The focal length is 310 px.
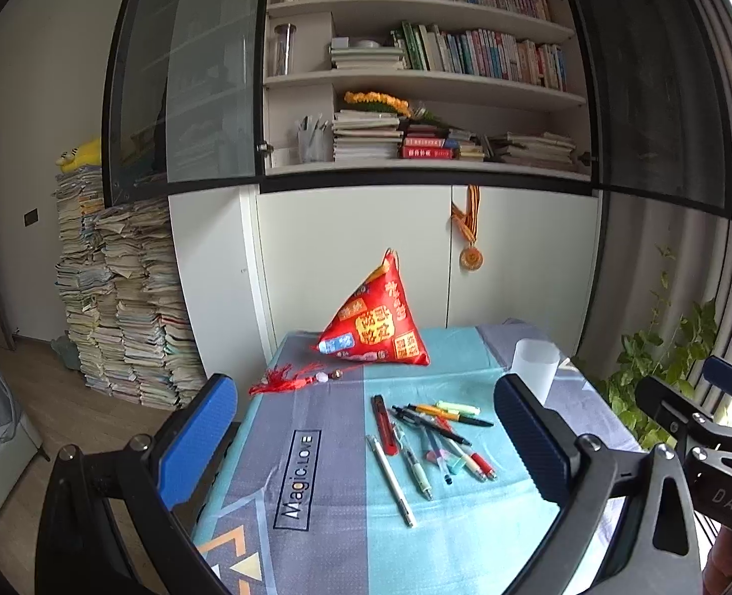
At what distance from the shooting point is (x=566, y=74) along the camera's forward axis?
27.03 inches

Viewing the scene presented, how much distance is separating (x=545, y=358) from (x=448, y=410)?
16.8 centimetres

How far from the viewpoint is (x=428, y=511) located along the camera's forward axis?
272 mm

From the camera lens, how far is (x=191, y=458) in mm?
72

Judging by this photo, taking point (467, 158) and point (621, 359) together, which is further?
point (467, 158)

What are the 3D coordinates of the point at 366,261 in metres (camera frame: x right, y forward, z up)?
(0.002, 0.818, 0.096)

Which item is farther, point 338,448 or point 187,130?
point 187,130

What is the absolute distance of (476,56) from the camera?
719 millimetres

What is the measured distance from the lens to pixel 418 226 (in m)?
0.783

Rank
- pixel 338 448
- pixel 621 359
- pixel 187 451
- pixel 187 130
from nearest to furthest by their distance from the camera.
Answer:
pixel 187 451 < pixel 338 448 < pixel 621 359 < pixel 187 130

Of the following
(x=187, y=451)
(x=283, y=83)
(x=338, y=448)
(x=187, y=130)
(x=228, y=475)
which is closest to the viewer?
(x=187, y=451)

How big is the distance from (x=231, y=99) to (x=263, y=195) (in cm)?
27.9

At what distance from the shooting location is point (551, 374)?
36.8cm

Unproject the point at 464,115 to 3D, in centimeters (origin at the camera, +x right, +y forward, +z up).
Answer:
(35.4, 93.3, 65.4)

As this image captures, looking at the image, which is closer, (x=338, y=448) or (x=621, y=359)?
(x=338, y=448)

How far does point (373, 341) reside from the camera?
507 millimetres

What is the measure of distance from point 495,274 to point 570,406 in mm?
505

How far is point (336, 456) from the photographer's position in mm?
357

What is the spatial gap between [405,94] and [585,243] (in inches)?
29.86

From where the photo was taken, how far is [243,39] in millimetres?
551

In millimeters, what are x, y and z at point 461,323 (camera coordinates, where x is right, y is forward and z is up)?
(284, 891, -79)

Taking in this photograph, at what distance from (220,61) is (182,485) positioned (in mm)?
879

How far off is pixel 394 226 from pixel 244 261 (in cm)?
40.2
